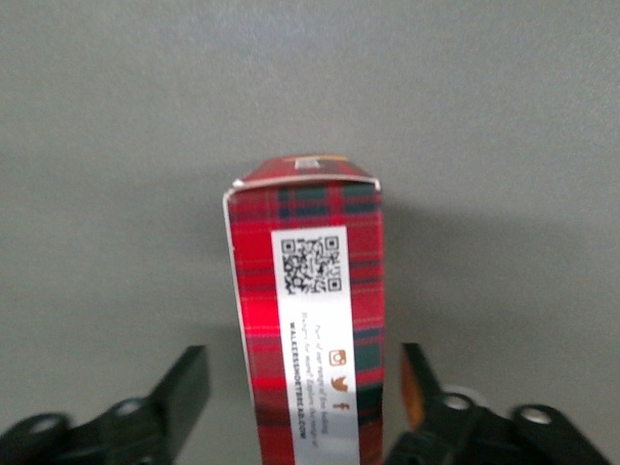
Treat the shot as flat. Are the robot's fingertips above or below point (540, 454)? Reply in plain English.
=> The robot's fingertips appear above point (540, 454) in the shot.
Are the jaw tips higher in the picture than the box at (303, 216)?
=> No.
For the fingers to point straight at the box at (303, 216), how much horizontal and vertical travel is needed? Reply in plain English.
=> Shift it 4 mm to the right and 63 mm up.
